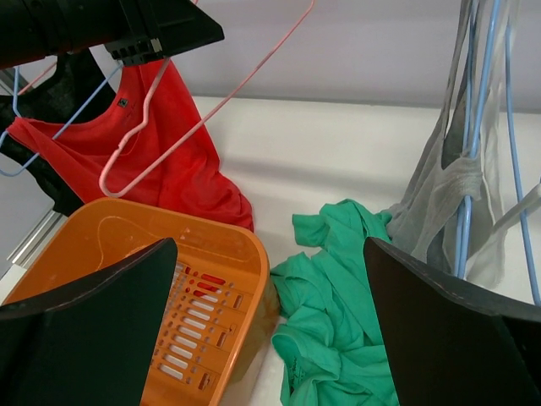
1. how far away is point (403, 111) from the camera in this shot
Use mm. Leave out the unit.
730
2. Camera-to-point (445, 56) range, in mm? Leave out the unit.
644
3. camera to point (138, 36) distance pls
Use mm. Leave out the unit.
247
4. Determine the distance from point (344, 69) to point (138, 36). Use mm. Leave out the unit.
597
5. What is the true 3D distance from point (289, 147) to point (403, 111), in mm? Leave out the unit.
266
